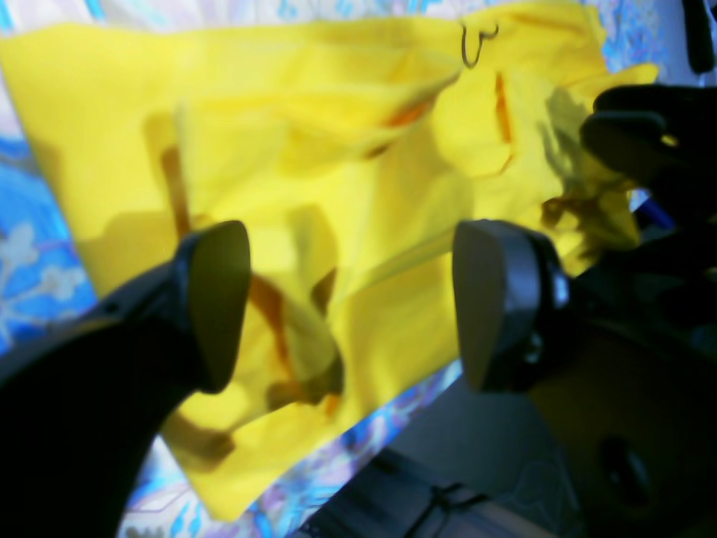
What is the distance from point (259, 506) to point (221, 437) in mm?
42

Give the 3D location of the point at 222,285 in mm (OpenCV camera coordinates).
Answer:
(-32, 4, 96)

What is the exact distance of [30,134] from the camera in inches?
5.95

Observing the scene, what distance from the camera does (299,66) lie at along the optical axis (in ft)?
0.657

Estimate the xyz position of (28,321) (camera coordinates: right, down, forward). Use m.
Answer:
(-0.119, 0.019, 0.148)

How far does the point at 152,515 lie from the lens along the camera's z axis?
167mm

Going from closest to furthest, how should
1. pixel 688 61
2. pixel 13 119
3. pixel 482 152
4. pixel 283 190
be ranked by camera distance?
pixel 13 119
pixel 283 190
pixel 482 152
pixel 688 61

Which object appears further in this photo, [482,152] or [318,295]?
[482,152]

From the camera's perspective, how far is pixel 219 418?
0.586ft

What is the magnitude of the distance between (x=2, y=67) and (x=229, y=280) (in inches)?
5.20

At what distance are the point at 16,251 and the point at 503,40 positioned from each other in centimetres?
31.4

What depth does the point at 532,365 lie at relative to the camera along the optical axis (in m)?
0.080

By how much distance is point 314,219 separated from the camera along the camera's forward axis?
207 mm

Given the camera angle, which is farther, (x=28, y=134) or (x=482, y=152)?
(x=482, y=152)

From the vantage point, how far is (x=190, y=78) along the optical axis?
0.179m

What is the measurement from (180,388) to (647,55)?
0.654 meters

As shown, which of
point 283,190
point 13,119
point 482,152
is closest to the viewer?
point 13,119

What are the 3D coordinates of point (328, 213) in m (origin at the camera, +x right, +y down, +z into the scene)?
(-0.016, -0.029, 0.210)

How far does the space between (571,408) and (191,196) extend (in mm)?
159

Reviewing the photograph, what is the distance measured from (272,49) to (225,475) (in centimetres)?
19.7

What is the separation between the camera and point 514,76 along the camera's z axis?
29.6 cm

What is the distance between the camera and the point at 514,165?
277mm

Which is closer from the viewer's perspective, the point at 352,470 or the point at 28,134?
the point at 28,134
